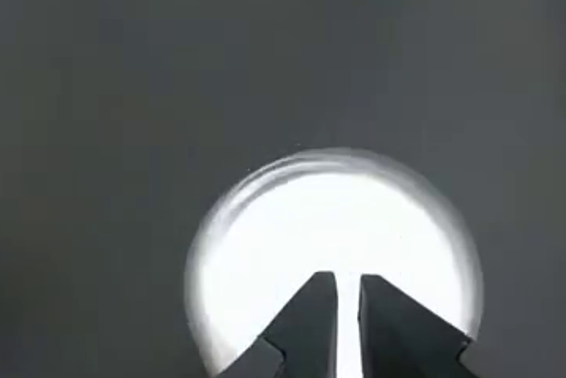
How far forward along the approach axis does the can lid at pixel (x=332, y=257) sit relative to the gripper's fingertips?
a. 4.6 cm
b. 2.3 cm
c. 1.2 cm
a
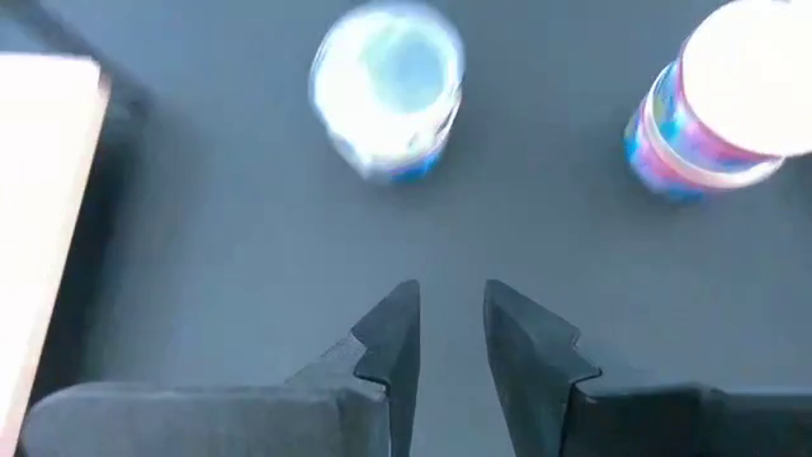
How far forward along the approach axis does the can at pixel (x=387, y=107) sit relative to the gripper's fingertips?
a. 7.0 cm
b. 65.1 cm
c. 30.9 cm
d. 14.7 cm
d
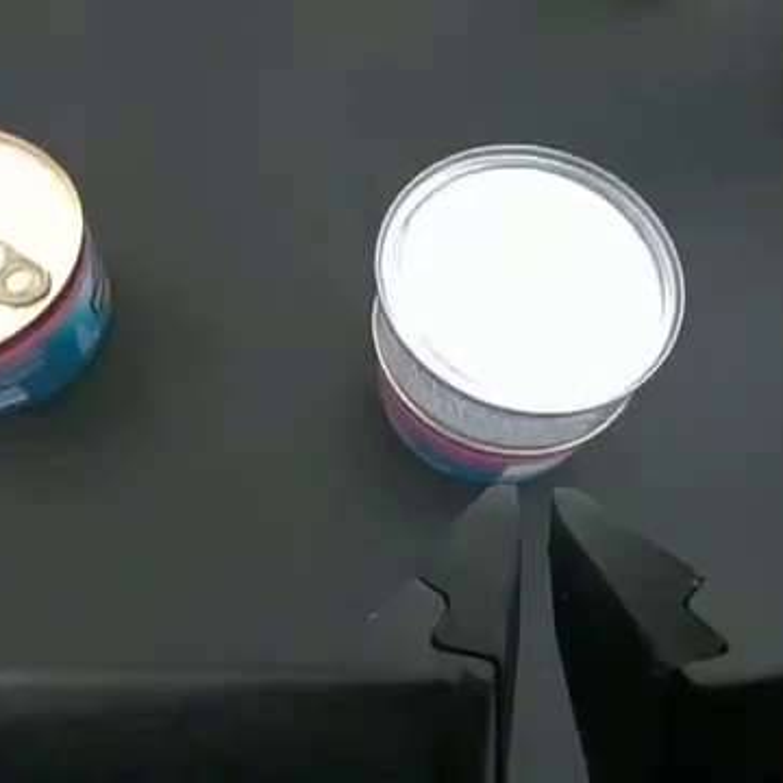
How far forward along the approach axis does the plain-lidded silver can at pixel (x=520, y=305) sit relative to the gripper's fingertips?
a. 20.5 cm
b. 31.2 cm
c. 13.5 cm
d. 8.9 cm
d
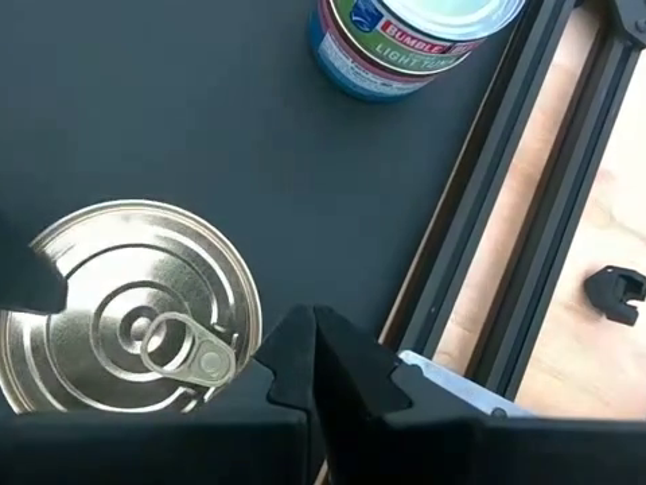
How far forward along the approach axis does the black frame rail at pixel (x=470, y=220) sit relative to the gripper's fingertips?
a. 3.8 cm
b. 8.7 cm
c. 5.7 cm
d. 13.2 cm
d
